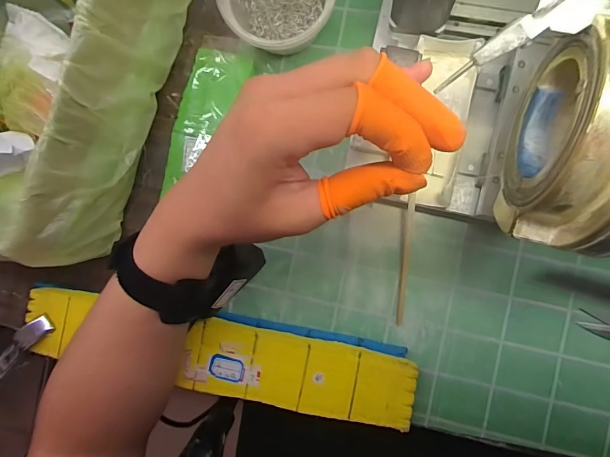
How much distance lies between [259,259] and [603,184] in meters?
0.220

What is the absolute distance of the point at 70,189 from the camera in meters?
0.310

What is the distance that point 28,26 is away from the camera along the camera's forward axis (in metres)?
0.320

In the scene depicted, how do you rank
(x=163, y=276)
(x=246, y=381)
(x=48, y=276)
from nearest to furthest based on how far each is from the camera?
(x=163, y=276) < (x=246, y=381) < (x=48, y=276)

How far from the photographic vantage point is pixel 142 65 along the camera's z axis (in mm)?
333

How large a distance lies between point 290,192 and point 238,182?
0.086ft

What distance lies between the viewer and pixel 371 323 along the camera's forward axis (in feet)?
1.140

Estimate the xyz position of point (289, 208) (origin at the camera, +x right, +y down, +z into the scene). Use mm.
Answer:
(-8, -10, 194)

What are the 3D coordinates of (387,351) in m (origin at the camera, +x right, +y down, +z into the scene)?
(0.070, 0.105, 0.334)

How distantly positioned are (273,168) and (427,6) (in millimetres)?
180

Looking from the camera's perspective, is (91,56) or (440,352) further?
(440,352)

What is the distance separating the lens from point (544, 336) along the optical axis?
335 mm

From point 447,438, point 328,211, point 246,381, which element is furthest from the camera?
point 447,438

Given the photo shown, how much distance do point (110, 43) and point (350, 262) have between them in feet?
0.855

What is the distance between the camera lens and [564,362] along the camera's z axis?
0.326m

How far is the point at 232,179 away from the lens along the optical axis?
18.3 centimetres

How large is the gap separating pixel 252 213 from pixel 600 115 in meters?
0.152

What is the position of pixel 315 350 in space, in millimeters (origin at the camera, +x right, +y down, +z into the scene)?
(8, 101, 325)

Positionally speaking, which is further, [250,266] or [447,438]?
[447,438]

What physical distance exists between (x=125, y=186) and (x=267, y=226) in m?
0.212

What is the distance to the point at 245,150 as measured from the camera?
17.2 cm

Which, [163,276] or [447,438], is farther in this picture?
[447,438]

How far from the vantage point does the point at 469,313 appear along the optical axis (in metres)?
0.338
